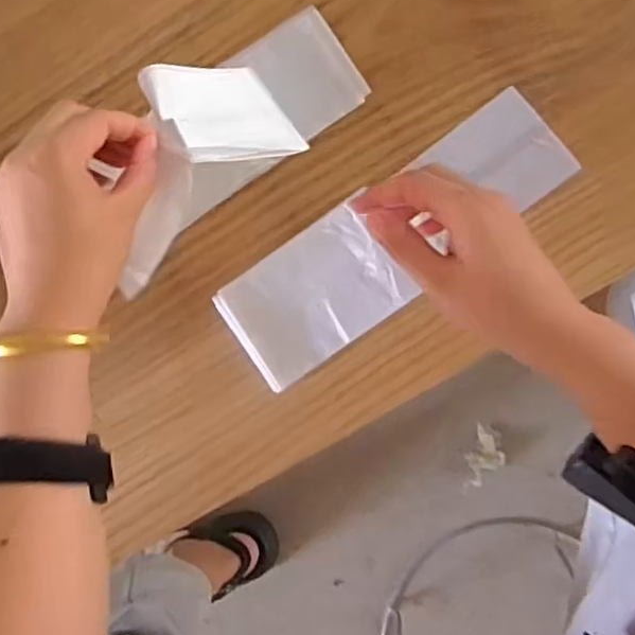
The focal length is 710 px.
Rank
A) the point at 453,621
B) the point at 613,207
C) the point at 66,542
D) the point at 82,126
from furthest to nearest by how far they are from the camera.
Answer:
the point at 453,621
the point at 613,207
the point at 82,126
the point at 66,542

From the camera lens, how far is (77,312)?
0.38 meters

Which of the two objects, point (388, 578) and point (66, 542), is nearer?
point (66, 542)

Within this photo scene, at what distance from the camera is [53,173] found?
1.206 feet

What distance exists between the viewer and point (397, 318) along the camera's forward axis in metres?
0.50

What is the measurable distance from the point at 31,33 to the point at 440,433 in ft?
2.35

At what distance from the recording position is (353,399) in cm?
50.7

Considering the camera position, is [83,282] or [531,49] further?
[531,49]

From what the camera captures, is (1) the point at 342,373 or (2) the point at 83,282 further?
(1) the point at 342,373

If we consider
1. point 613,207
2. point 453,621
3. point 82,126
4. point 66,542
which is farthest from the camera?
point 453,621

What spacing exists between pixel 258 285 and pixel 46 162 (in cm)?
17.7

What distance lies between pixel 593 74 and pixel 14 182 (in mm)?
380

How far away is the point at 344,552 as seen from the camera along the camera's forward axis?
1.03 meters

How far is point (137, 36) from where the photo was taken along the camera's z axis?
0.53m

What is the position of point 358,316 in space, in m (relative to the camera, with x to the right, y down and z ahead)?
(0.029, -0.001, 0.497)

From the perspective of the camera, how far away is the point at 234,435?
0.51 metres

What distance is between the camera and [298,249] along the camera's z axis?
0.50 meters

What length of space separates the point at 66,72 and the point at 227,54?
12.6 centimetres

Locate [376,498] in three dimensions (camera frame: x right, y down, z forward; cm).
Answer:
(8.4, 25.5, 102.5)

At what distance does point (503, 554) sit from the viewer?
97.2cm

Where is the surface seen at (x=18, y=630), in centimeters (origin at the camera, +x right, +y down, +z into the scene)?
(-13.3, 13.9, 32.9)

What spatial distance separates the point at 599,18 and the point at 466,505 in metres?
0.69

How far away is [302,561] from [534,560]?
12.46 inches
